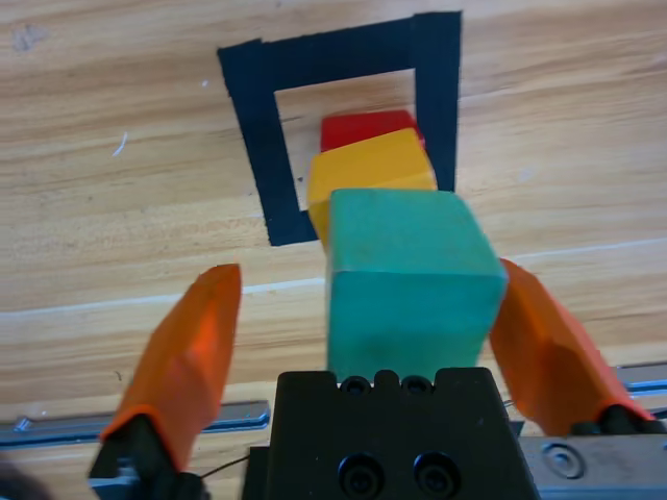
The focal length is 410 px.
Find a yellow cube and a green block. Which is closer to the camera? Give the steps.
Yellow cube: pixel (390, 160), depth ≈ 13.5 cm
Green block: pixel (418, 278), depth ≈ 9.9 cm
Comparison: 9.9 < 13.5
Closer to the camera: green block
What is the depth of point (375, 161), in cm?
13.7
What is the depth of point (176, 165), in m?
0.203
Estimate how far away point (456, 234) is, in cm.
10.8
